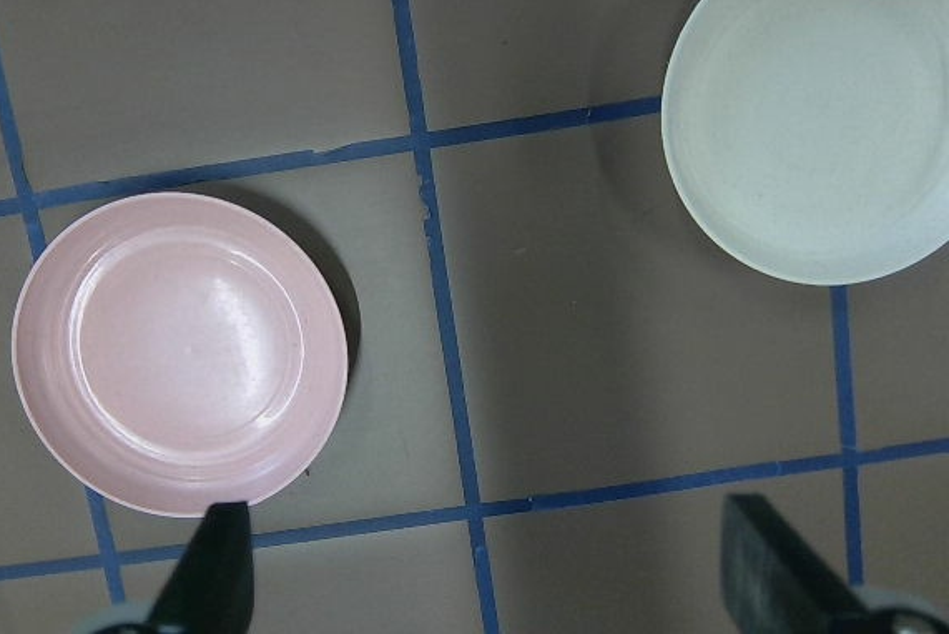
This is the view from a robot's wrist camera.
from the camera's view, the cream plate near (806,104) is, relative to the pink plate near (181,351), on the right.
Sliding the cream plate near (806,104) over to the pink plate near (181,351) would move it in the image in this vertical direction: down.
